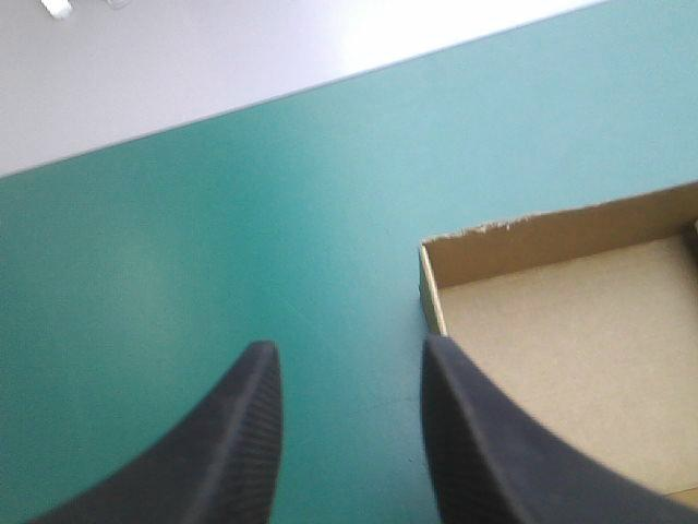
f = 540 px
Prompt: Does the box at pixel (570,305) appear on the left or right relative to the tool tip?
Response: That's right.

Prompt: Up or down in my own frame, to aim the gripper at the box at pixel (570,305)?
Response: It's down.

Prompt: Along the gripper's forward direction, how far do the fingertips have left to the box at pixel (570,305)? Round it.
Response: 28cm along the approach axis.

